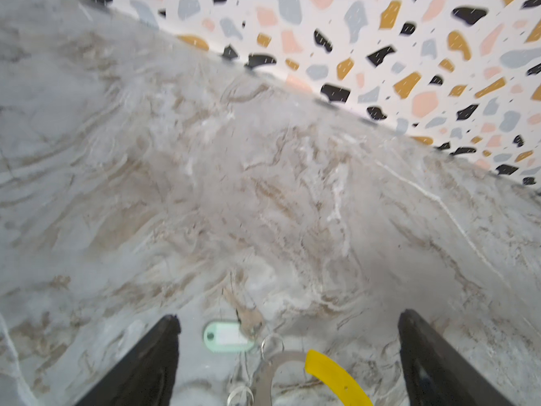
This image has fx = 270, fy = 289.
Q1. My fingers vs the green key tag: how far apart, left to right? (Unit: meters) Digits only. Count left as positive.
A1. 0.057

Q2. how about the green key tag, up or down from the gripper axis in the gripper cam?
A2. down

